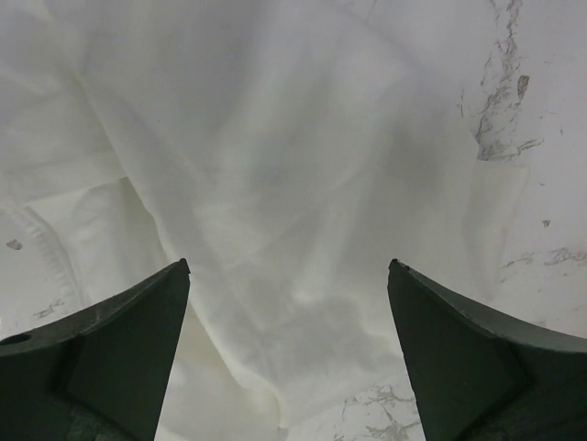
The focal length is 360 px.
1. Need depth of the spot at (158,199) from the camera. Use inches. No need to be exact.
around 8in
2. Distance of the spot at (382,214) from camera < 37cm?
yes
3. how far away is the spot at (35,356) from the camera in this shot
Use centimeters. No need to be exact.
around 6cm
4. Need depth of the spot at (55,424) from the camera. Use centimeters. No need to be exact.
around 7cm
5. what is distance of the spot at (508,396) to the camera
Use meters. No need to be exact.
around 0.07m
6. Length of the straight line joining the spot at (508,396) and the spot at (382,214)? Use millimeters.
around 148mm
